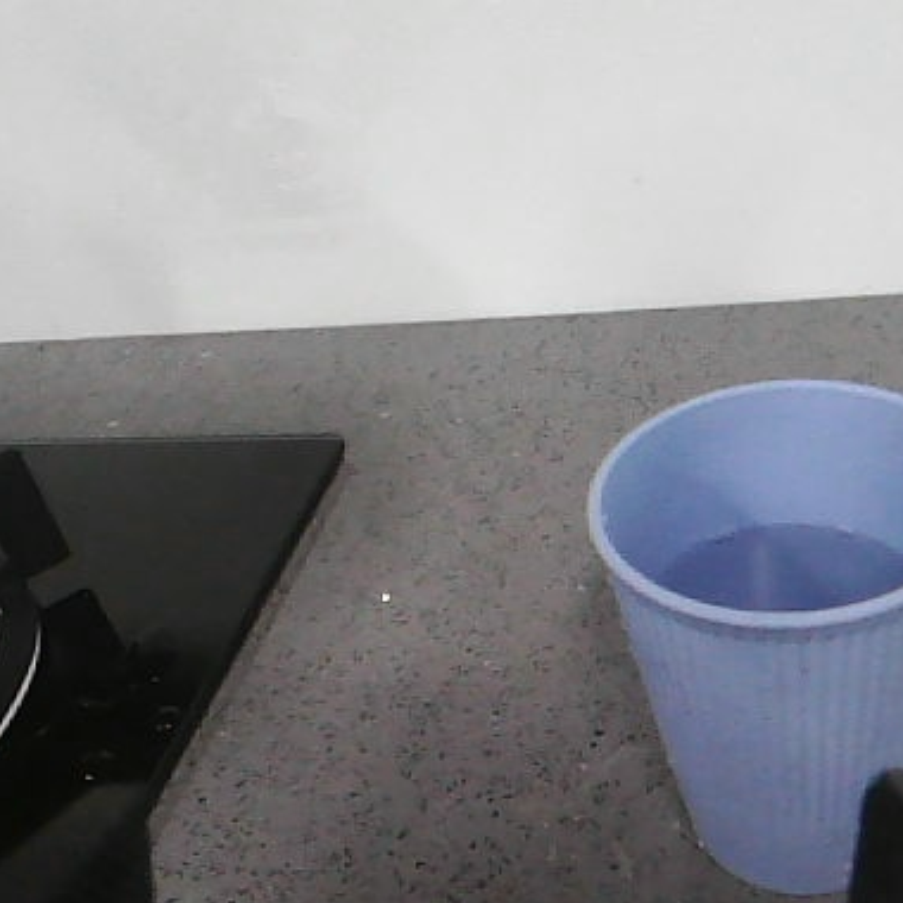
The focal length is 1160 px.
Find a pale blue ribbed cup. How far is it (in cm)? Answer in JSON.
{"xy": [782, 706], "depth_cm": 23.1}
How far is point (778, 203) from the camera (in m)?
0.488
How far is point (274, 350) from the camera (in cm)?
56.5
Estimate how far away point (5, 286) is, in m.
0.599
